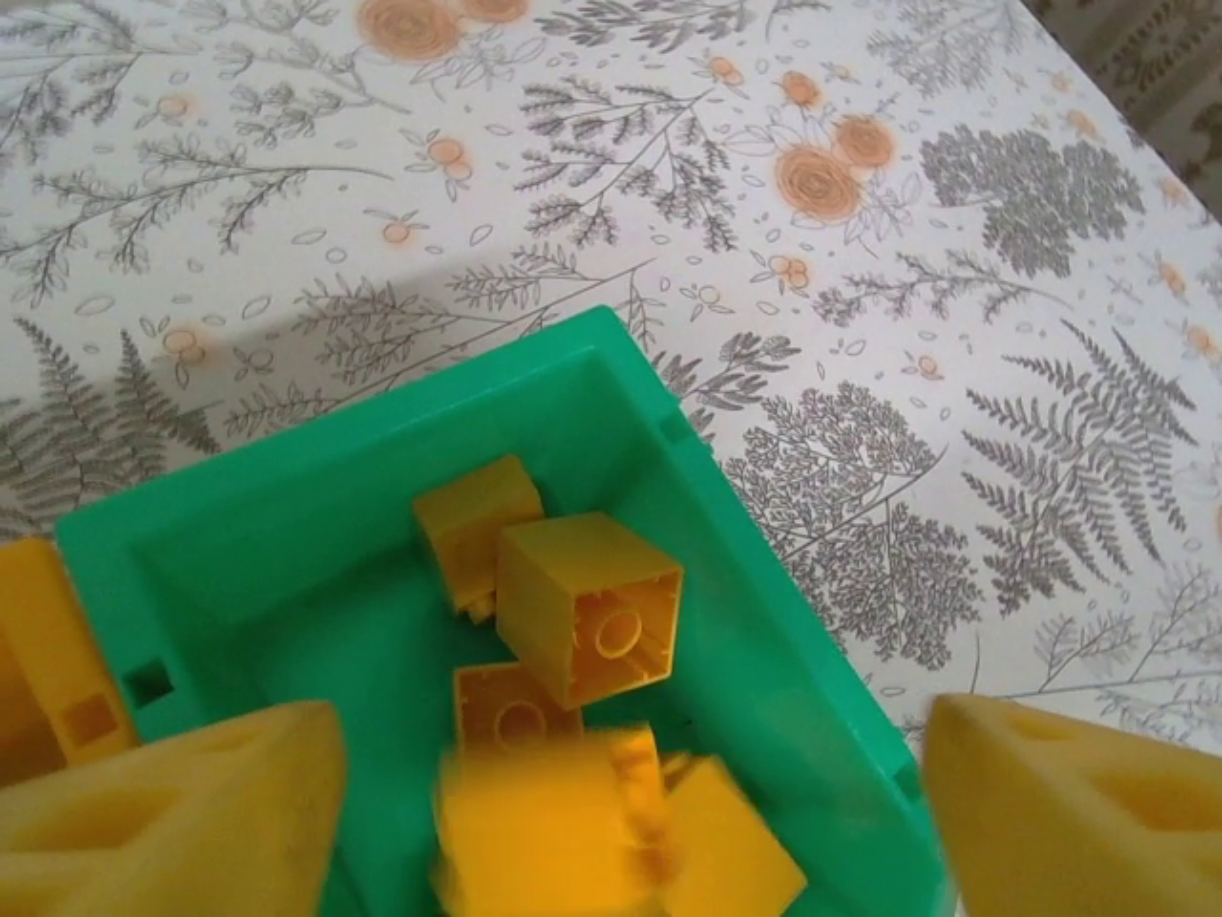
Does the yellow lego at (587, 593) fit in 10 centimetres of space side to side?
yes

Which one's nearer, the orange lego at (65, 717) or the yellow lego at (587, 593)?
the orange lego

